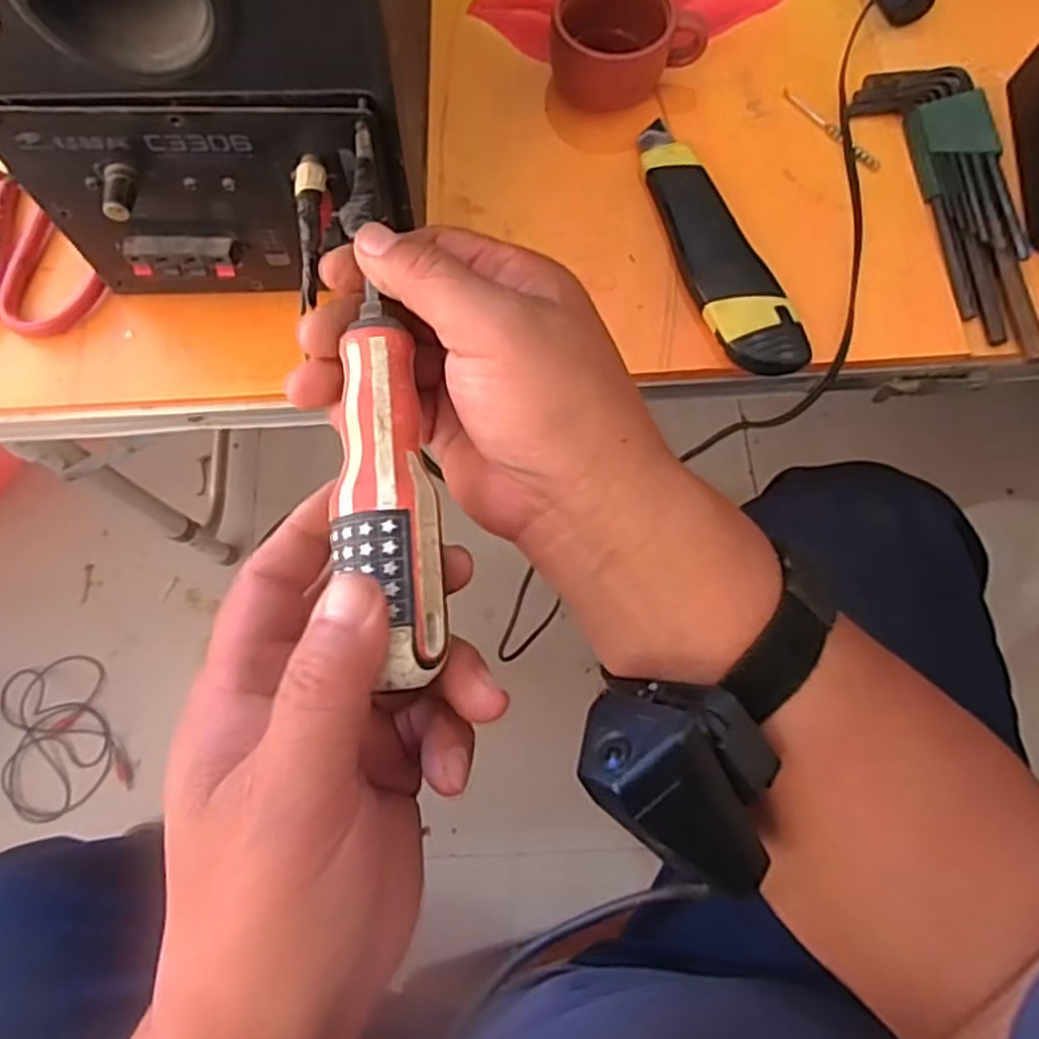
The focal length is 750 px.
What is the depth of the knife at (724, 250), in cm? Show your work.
Edge pixels: (640, 135), (794, 374)
Physical span across the view ≈ 14.9 cm
Span in pixels = √((794 - 640)² + (374 - 135)²) = 284 px
Distance from the camera = focal length × physical span / span in pixels = 750 × 14.9 / 284 = 39.3 cm
